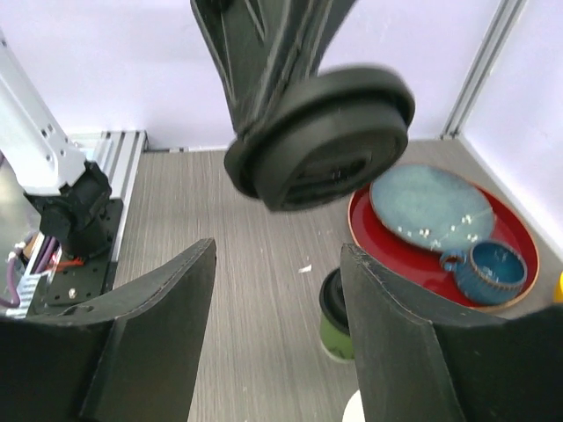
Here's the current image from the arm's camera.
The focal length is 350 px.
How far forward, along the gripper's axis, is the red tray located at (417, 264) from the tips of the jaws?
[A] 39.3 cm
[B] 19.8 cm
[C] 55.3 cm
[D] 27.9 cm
B

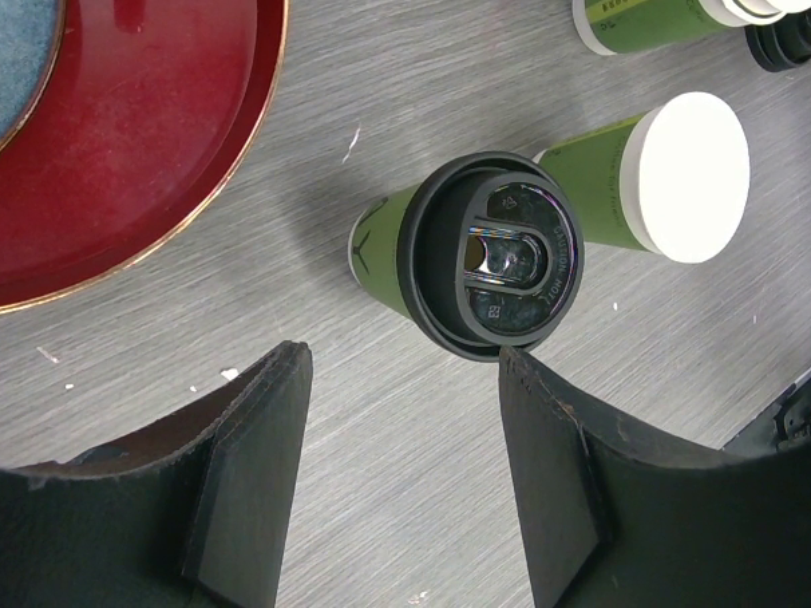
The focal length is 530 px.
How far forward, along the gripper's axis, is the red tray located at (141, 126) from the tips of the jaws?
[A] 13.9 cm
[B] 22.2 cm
A

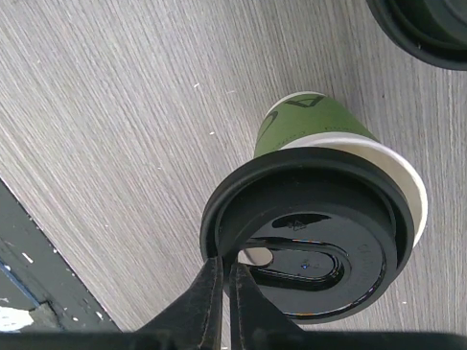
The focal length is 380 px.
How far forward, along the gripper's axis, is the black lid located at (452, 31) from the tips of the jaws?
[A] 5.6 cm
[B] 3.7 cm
B

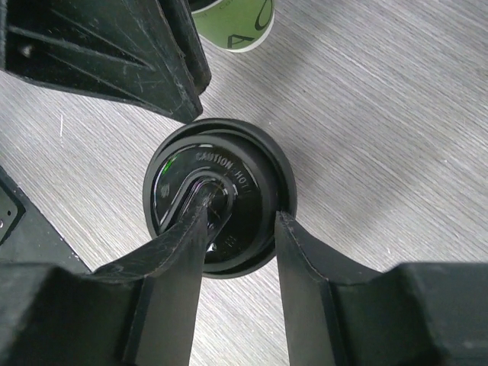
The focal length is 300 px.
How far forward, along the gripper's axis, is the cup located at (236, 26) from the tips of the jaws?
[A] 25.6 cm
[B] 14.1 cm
B

